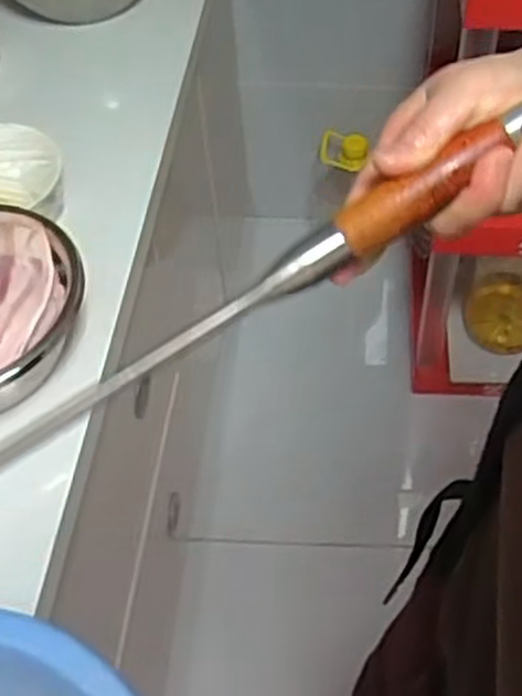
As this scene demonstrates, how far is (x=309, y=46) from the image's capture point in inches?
62.83

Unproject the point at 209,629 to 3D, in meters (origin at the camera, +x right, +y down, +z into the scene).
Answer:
(-0.077, 0.448, 1.480)

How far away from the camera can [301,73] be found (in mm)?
1647

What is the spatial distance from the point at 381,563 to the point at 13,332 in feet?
3.295

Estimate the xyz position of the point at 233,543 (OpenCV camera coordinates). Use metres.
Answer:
(-0.041, 0.325, 1.521)

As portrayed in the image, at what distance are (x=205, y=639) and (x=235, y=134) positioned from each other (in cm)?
95.6

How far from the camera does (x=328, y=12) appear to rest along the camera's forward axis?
1545mm

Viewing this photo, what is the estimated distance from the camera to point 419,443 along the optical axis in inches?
65.69

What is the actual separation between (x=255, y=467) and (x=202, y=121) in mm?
695

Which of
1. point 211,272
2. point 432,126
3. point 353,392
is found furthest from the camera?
point 211,272

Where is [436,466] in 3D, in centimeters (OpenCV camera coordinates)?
(34.9, 23.0, 168.7)

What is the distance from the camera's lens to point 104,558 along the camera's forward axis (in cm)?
143.7

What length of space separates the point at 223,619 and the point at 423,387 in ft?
1.772

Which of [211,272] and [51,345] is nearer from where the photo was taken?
[51,345]

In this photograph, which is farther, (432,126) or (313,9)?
(313,9)

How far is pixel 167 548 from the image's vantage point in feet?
4.851

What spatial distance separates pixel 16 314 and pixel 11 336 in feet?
0.072

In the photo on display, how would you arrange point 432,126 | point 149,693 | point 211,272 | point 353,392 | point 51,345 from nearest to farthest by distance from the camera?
point 432,126 → point 51,345 → point 149,693 → point 353,392 → point 211,272

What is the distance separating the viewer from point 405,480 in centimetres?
165.6

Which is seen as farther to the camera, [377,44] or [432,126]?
[377,44]

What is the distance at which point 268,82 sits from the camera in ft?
5.409

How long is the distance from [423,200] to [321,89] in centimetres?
139.6

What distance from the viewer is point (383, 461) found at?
1615mm
